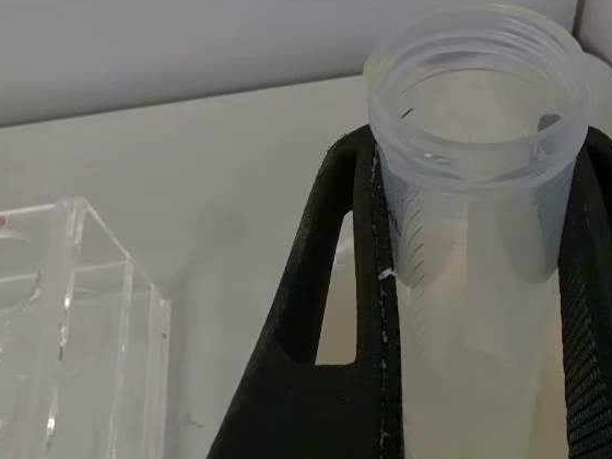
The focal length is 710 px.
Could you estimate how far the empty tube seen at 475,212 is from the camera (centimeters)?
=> I'd say 10.5cm.
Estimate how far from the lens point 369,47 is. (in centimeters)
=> Point 369,47 sits about 32.3cm away.
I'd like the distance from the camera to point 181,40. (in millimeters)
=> Roughly 314mm from the viewpoint.
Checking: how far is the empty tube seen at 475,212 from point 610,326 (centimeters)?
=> The distance is about 2.9cm.
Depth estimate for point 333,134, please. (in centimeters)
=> 30.6cm or so.
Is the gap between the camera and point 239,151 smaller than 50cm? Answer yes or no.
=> Yes.
